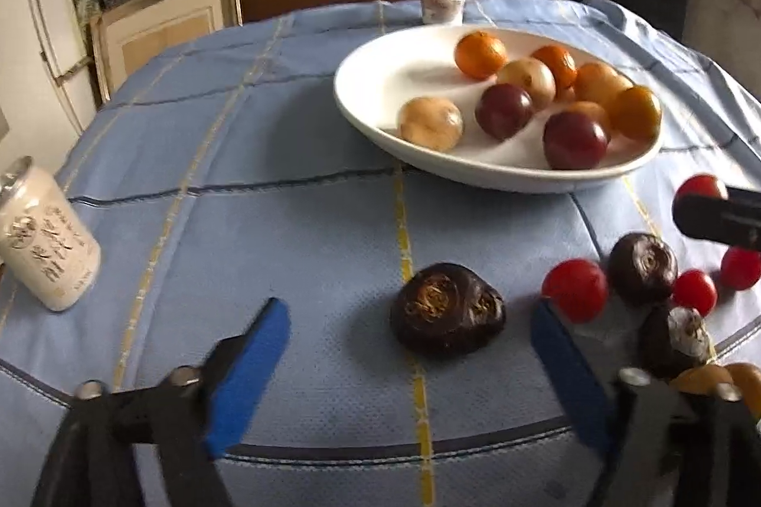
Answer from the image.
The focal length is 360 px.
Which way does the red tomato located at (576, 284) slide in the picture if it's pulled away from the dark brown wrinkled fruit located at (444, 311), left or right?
right
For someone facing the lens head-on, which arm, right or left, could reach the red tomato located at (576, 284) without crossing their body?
left
